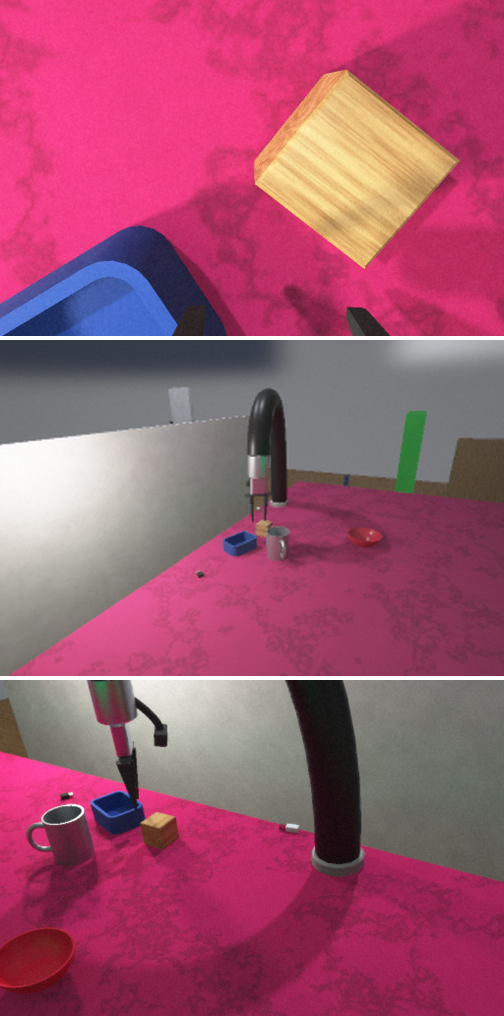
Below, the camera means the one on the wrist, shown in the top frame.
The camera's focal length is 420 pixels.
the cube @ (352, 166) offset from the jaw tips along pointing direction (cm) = 2.3
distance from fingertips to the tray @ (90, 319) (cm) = 11.6
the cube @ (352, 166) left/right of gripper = right
